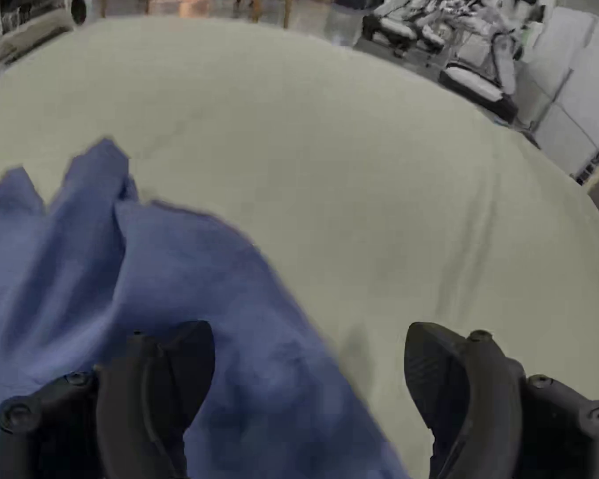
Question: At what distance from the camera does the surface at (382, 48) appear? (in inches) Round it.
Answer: 93

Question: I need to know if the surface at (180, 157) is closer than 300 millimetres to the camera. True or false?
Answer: true

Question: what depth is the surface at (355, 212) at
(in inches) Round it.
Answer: 7

